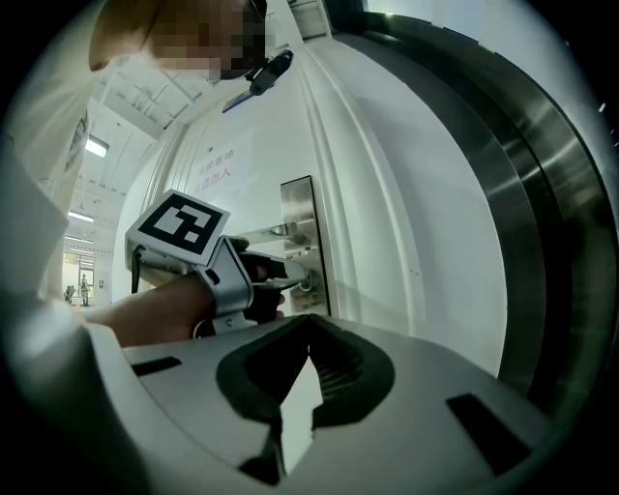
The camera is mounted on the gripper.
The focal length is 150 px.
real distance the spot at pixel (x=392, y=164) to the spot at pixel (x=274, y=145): 29.3 centimetres
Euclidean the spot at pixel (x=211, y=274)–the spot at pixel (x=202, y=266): 0.8 centimetres
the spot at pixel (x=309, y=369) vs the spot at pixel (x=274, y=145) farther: the spot at pixel (x=274, y=145)
